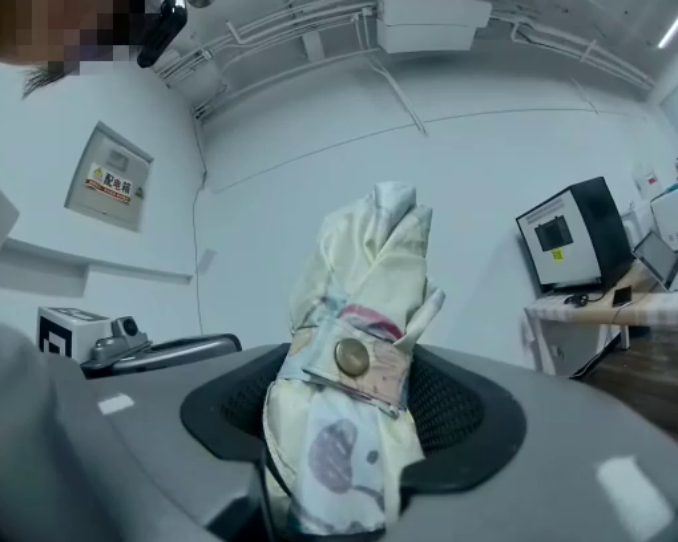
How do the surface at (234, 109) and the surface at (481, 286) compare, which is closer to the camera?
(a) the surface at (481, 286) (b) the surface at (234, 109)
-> a
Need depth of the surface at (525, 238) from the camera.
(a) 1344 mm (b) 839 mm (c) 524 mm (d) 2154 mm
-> b
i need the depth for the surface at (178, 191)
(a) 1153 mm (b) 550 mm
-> a
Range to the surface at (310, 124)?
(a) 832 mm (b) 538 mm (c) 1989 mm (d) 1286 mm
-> d
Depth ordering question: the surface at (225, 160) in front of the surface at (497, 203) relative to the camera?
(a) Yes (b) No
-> b
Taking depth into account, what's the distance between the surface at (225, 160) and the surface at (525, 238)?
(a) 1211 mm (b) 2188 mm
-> b
